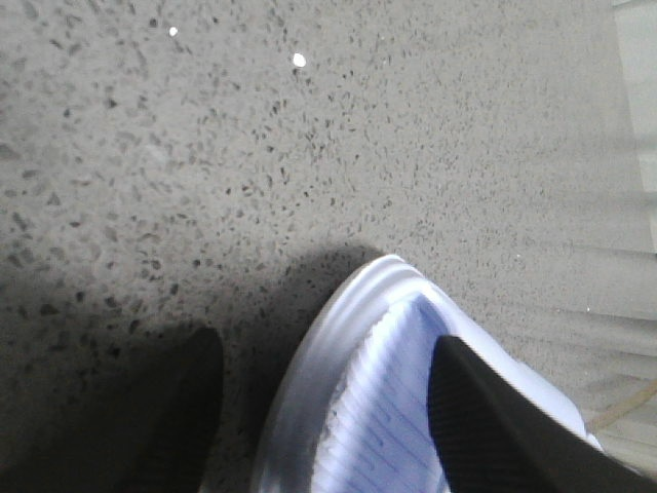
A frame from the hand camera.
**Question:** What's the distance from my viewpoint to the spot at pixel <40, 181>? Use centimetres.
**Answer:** 9.5

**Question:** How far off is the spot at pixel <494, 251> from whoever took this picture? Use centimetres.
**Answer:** 26.3

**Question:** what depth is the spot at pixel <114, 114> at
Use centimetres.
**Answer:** 10.6

